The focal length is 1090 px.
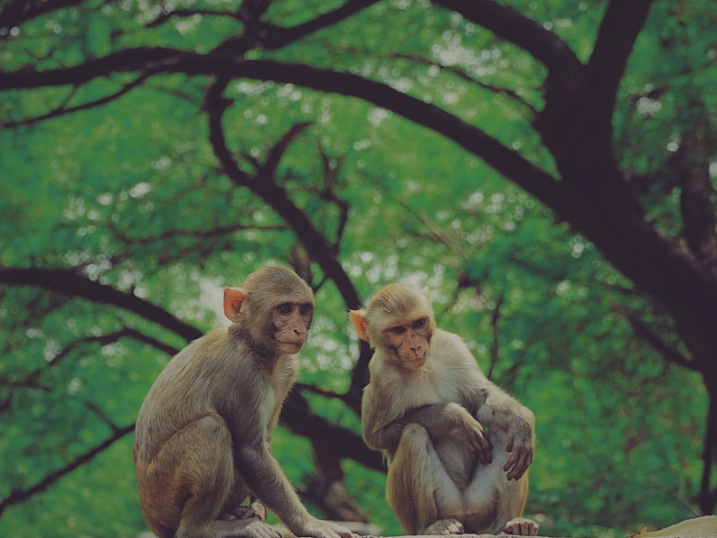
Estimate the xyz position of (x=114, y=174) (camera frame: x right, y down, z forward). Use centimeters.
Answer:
(-246, -95, 1104)

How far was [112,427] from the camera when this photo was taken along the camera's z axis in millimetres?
10167

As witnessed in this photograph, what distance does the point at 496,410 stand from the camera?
5.20 meters

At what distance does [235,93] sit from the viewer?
1097 centimetres

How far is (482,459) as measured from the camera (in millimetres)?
5145

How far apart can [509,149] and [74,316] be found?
467 cm

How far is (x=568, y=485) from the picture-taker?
9984mm

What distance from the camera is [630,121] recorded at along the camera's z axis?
30.8 ft

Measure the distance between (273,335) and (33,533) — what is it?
968cm

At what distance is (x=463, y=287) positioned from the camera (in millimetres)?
10368

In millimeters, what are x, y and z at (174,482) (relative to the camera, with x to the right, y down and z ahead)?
(-721, 834, 4255)

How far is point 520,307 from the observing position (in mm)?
10314

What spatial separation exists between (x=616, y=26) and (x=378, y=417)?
398 centimetres

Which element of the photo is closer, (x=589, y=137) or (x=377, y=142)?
(x=589, y=137)

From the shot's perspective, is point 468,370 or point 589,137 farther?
point 589,137

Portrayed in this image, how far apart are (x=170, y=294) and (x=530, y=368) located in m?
3.95

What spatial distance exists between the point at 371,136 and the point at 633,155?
3.57 meters

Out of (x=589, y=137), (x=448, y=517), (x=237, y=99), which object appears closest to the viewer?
(x=448, y=517)

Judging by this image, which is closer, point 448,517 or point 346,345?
point 448,517

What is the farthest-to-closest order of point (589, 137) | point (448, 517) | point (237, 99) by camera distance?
point (237, 99), point (589, 137), point (448, 517)

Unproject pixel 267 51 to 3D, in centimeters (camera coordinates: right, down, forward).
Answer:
(-80, -191, 965)

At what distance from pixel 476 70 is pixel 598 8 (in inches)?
71.4

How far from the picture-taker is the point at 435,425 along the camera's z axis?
511 centimetres
